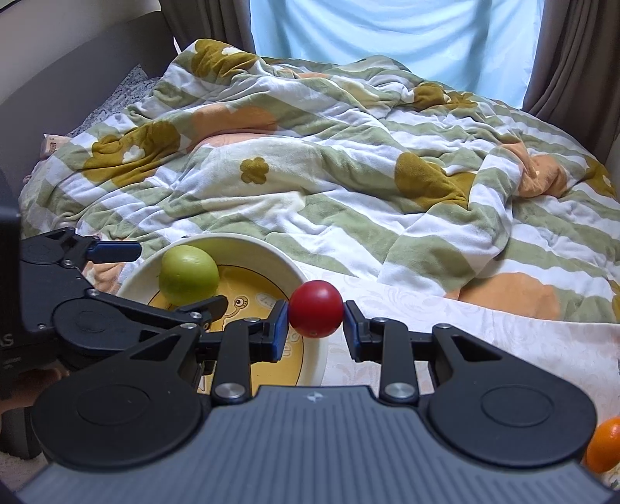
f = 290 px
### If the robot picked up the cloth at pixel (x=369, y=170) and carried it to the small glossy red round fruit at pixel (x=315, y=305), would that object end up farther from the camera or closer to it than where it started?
closer

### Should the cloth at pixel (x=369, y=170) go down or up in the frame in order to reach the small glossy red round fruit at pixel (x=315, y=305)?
down

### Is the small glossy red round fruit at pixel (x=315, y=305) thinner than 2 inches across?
yep

